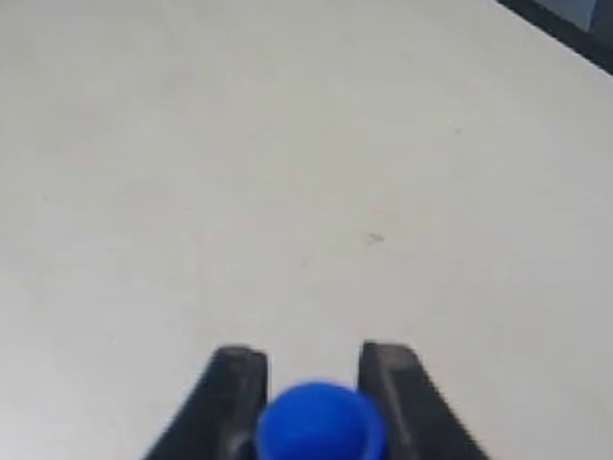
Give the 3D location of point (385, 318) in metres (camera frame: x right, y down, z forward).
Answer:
(0.031, 0.034, 0.379)

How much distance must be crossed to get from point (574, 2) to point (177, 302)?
2.496 feet

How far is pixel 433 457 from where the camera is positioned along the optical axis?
9.1 centimetres

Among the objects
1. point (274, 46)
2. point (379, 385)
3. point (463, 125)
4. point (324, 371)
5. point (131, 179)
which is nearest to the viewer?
point (379, 385)

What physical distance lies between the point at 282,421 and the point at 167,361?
262mm

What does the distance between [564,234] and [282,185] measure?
12.5 cm

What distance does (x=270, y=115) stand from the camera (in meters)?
0.482

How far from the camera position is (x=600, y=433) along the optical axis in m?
0.342

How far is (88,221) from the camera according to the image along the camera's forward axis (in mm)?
415

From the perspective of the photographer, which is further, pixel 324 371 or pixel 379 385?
pixel 324 371

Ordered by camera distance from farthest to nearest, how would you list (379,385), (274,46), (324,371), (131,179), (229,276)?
(274,46) → (131,179) → (229,276) → (324,371) → (379,385)

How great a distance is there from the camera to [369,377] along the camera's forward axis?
0.108 meters

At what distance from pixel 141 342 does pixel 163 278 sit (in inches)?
1.34

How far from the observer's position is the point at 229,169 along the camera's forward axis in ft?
1.463

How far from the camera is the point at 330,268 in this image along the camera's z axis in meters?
0.398

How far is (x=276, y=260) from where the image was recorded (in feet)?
1.316

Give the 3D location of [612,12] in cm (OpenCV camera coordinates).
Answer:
(30.5, -21.7, 96.1)

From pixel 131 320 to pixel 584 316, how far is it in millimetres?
174

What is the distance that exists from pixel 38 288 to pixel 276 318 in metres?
0.093

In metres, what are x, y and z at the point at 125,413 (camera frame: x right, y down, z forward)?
(-0.061, 0.062, 0.338)

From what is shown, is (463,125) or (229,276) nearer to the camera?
(229,276)

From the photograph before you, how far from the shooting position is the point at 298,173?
44.8 cm
